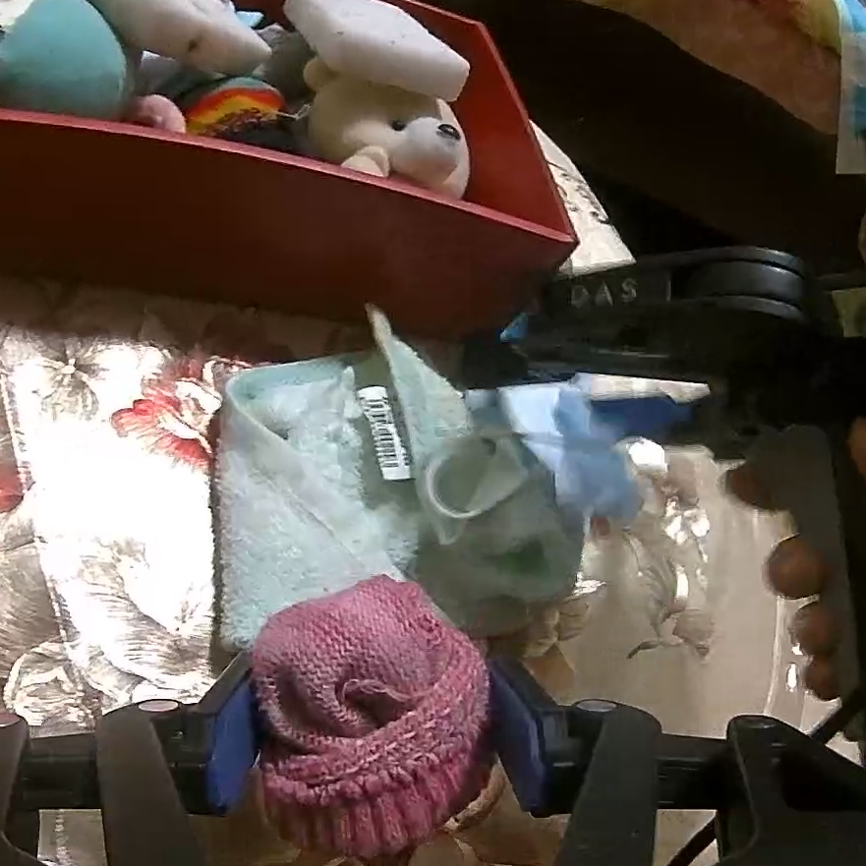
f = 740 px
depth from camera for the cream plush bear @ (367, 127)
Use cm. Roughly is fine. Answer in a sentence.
The distance from the camera to the cream plush bear @ (367, 127) is 27 centimeters.
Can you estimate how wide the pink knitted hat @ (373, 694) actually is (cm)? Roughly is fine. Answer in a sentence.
The width of the pink knitted hat @ (373, 694) is 4 centimeters.
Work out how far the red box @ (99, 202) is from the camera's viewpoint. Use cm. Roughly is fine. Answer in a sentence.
The range from the camera to the red box @ (99, 202) is 21 centimeters.
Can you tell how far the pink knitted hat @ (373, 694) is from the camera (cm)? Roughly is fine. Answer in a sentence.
The pink knitted hat @ (373, 694) is at a depth of 12 centimeters.
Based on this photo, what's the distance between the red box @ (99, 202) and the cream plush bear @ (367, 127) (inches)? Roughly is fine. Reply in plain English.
Straight-line distance, the red box @ (99, 202) to the cream plush bear @ (367, 127): 5 inches.
